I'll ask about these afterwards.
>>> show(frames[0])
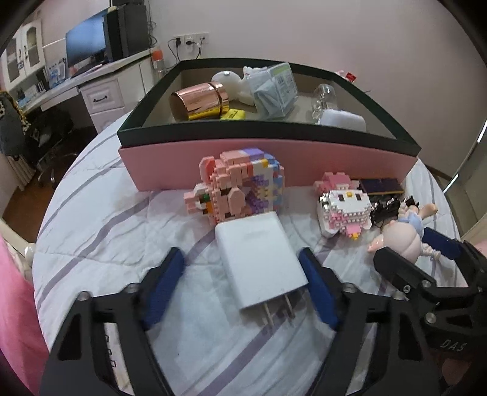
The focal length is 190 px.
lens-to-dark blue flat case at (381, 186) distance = 14.3 cm
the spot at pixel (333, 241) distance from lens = 12.3 cm
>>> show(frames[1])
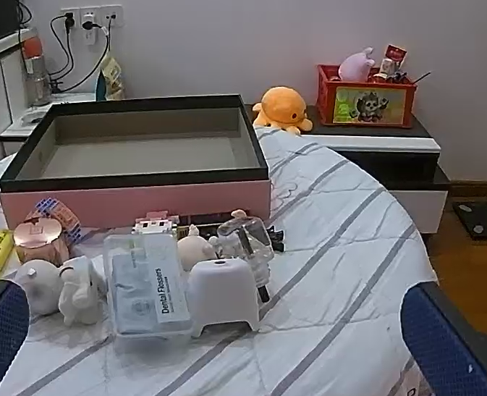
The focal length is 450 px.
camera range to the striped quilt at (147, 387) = 27.7 cm
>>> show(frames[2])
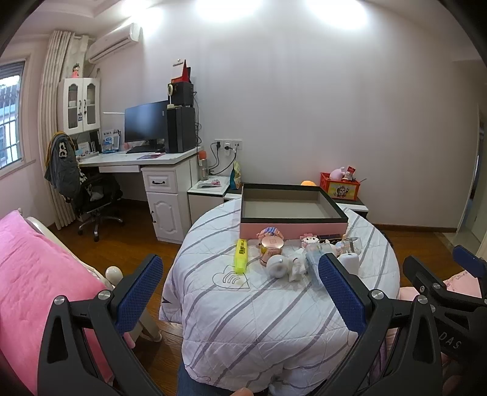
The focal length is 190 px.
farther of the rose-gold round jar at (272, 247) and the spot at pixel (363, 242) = the spot at pixel (363, 242)
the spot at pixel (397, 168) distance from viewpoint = 136.9 cm
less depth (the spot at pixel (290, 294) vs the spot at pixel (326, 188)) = the spot at pixel (290, 294)
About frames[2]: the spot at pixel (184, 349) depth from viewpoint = 26.8 cm
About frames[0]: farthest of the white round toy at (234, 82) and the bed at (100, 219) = the white round toy
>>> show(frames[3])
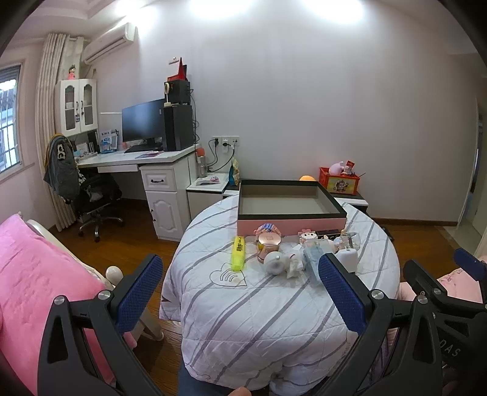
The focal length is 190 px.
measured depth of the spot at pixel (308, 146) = 150.2 cm
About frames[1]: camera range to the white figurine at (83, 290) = 30.8 cm
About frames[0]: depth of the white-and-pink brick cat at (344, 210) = 11.2 cm
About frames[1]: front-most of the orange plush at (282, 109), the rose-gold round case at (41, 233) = the rose-gold round case
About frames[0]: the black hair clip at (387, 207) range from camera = 13.2 cm
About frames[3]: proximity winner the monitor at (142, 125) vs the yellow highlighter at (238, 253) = the yellow highlighter
